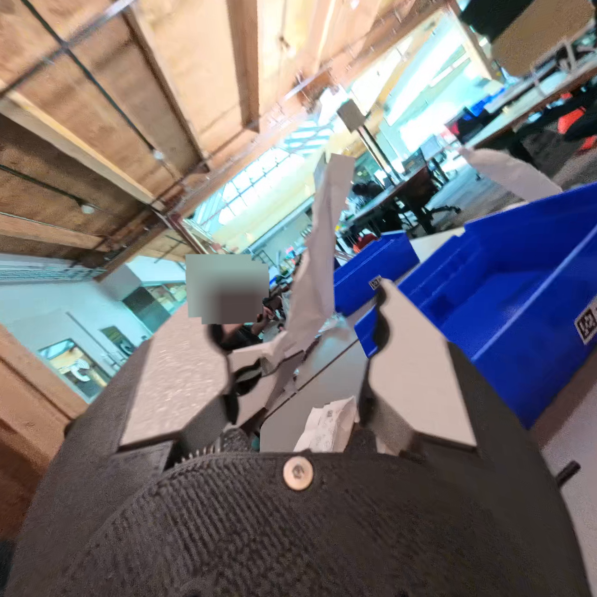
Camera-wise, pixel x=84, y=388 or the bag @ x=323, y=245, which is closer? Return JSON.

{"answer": "bag @ x=323, y=245"}

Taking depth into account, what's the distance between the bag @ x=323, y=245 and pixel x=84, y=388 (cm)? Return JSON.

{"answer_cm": 415.8}

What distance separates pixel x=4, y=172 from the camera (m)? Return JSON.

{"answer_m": 2.548}

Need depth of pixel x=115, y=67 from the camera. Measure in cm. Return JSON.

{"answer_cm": 244.8}

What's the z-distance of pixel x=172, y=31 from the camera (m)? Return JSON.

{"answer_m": 2.532}

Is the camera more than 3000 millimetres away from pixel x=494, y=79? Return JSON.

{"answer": true}

